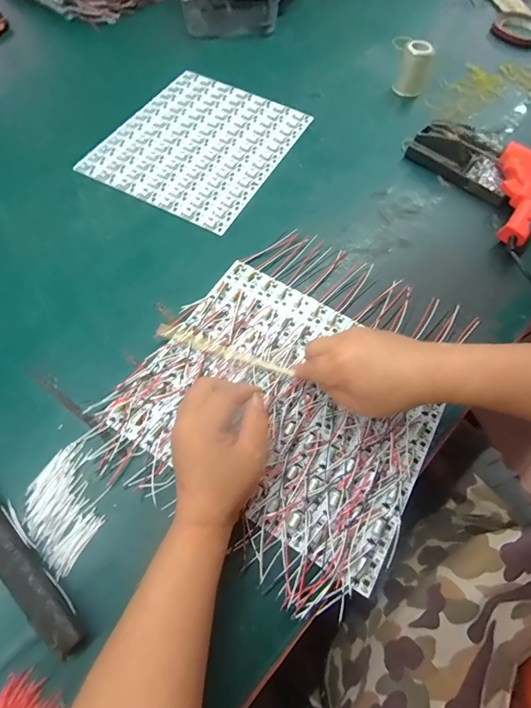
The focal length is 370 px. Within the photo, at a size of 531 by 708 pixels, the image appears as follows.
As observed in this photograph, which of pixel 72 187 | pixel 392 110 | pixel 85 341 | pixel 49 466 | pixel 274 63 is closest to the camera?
pixel 49 466

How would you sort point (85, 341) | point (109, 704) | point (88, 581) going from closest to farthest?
1. point (109, 704)
2. point (88, 581)
3. point (85, 341)

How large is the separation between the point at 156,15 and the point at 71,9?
0.523 ft

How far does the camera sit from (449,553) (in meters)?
0.354

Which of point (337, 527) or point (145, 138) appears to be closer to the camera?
point (337, 527)

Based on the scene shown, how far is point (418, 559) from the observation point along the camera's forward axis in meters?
0.364

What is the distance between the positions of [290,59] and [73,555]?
0.851 metres

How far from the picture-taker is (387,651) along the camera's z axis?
0.270m

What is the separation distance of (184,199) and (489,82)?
601mm

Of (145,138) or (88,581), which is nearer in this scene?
(88,581)

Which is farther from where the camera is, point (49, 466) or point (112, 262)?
point (112, 262)

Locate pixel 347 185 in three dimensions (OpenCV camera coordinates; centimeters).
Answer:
(11.9, -24.5, 53.4)

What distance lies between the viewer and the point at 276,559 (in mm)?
327

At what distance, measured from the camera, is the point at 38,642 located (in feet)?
0.942

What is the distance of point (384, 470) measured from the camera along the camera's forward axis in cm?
35.9

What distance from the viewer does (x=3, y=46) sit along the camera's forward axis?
663 millimetres

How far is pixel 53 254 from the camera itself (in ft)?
1.508

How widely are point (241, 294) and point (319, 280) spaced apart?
99mm

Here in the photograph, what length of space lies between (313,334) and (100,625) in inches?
13.07

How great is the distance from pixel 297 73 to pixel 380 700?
0.850 metres

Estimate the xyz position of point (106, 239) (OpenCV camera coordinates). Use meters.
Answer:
(-0.202, -0.145, 0.467)

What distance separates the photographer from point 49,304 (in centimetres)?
43.1

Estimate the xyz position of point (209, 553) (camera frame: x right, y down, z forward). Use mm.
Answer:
(-43, 151, 279)
